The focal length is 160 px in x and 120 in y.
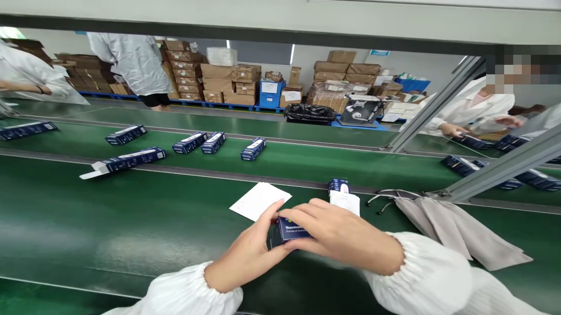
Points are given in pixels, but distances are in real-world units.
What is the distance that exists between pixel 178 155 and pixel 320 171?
1.890 feet

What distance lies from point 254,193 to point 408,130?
746 mm

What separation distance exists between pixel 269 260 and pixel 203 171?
0.436 m

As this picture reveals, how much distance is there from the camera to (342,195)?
427 mm

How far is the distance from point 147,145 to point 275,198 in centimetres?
66.2

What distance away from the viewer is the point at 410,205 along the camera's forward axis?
0.441m

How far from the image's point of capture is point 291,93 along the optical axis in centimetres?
331.8

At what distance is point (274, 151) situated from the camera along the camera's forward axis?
67.7 cm

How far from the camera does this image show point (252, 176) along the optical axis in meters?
0.526

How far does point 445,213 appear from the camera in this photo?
0.408 meters

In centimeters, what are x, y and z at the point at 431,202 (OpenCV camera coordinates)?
(39.5, 15.8, 42.7)

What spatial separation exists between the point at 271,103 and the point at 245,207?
11.062 feet

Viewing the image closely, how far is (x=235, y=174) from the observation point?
1.733ft

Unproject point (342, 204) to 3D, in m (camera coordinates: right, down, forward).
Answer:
(0.157, 0.158, 0.399)

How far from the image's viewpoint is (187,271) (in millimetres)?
194

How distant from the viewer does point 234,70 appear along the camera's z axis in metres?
2.921

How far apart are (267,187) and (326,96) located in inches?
135.81

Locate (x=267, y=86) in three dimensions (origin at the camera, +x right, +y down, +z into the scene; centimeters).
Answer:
(-25.5, -180.4, 316.8)
